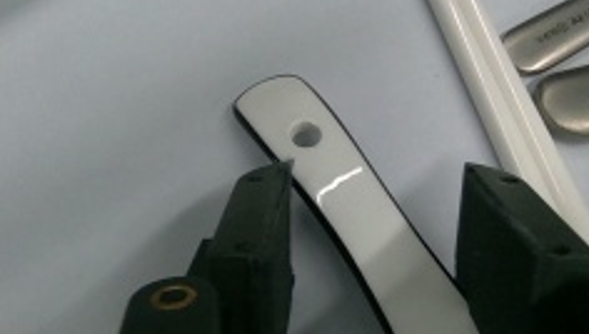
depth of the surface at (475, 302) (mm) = 87
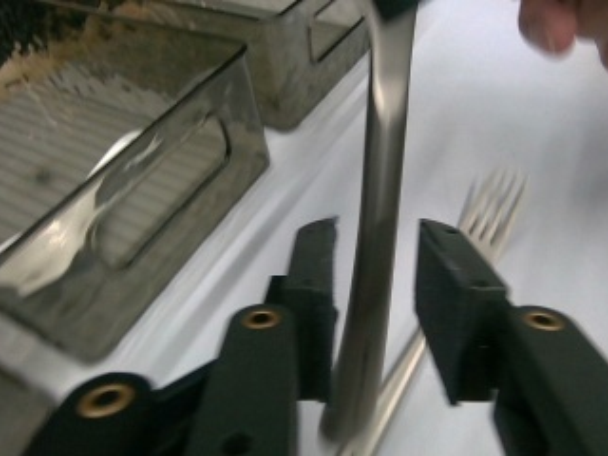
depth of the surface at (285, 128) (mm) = 276
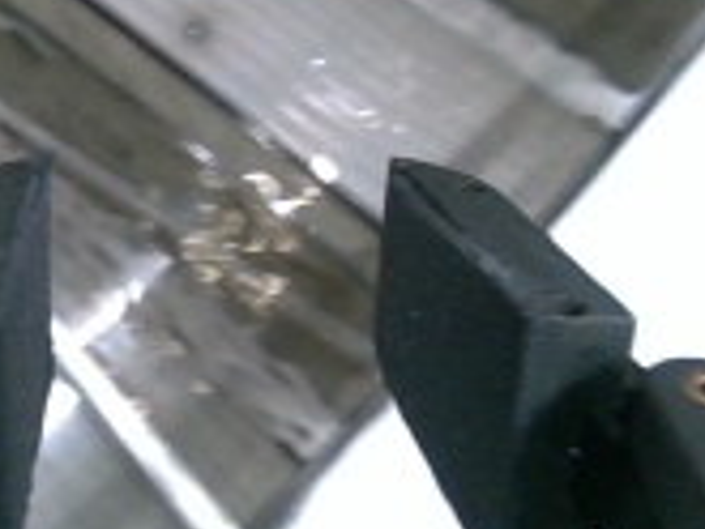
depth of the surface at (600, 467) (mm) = 79
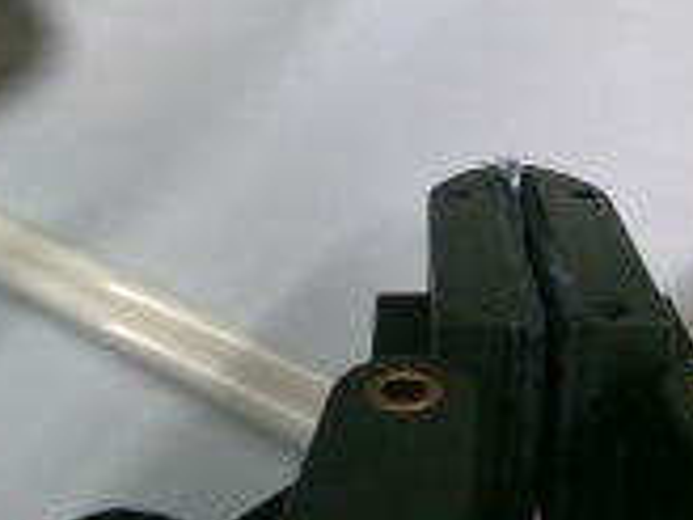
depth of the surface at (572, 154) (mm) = 150
